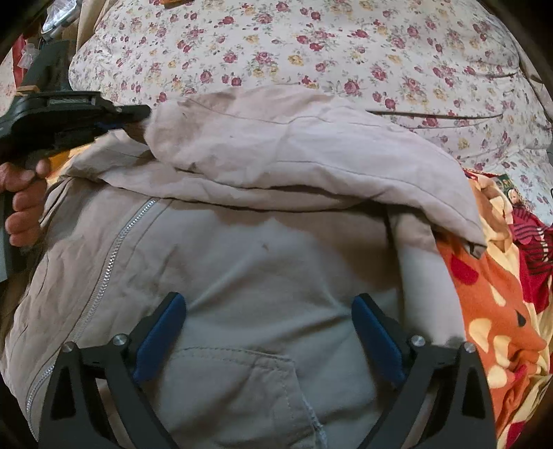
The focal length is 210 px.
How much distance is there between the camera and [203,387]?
2.89 inches

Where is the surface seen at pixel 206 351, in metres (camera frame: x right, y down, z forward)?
(-0.028, 0.054, 0.085)

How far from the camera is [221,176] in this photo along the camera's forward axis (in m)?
0.140

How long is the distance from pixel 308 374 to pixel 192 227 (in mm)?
110

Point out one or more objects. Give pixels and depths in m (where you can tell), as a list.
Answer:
- sleeve (293, 145)
- floral sheet (328, 52)
- large beige jacket (242, 263): 0.116 m
- silver zipper (117, 244): 0.125 m
- pocket (242, 380): 0.077 m

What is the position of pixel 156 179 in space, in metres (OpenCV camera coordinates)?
(-0.094, -0.048, 0.157)

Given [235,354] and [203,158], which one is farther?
[203,158]

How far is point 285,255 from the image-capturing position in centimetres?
11.9

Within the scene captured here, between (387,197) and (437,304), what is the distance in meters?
0.065

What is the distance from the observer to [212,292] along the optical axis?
0.346 feet

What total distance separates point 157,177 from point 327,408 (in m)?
0.197

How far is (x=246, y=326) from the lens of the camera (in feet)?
0.311

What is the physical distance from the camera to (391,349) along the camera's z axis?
0.203 feet

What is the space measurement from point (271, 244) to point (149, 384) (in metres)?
0.102

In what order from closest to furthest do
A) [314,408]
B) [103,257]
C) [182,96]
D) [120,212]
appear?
[314,408]
[103,257]
[120,212]
[182,96]

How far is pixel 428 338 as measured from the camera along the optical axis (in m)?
0.065

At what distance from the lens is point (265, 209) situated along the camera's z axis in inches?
5.47

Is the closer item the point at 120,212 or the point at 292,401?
the point at 292,401
